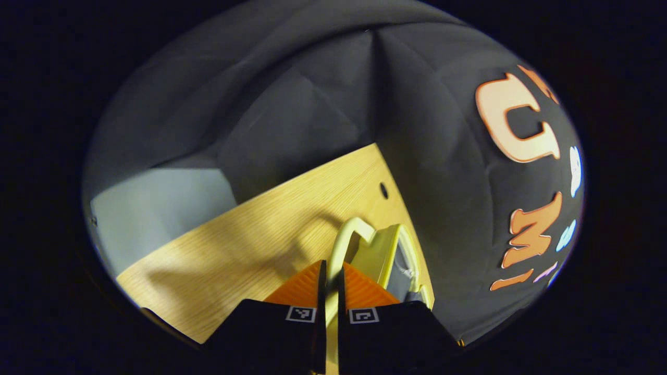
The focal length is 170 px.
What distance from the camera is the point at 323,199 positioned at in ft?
0.74

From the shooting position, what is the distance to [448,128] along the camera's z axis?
1.292 ft

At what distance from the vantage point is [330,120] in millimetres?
569

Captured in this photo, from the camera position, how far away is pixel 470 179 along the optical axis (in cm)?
42.3

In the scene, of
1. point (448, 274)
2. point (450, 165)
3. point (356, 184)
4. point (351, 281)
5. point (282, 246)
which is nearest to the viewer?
point (351, 281)

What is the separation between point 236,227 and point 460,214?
0.68 m

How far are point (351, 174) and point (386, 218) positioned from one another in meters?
0.17

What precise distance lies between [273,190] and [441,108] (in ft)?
1.76

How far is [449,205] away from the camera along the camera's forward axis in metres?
0.51

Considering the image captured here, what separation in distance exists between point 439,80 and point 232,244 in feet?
2.11

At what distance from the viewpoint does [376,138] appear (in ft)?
1.83

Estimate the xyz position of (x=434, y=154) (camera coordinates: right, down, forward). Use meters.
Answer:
(0.341, -0.132, 0.468)

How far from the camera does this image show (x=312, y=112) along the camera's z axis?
21.58 inches

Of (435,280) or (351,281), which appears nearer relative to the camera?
(351,281)

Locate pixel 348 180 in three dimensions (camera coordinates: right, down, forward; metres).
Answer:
(0.029, -0.018, 0.304)

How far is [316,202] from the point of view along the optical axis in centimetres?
21.3

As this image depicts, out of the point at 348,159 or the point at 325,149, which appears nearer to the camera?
the point at 348,159

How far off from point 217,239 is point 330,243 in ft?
0.45

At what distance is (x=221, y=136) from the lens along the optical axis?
1.759ft

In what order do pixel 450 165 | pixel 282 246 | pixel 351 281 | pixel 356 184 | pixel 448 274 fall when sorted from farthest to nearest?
pixel 448 274 → pixel 450 165 → pixel 356 184 → pixel 282 246 → pixel 351 281

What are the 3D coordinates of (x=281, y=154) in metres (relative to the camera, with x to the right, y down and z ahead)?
(-0.192, -0.145, 0.583)

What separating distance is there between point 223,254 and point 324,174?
0.19m
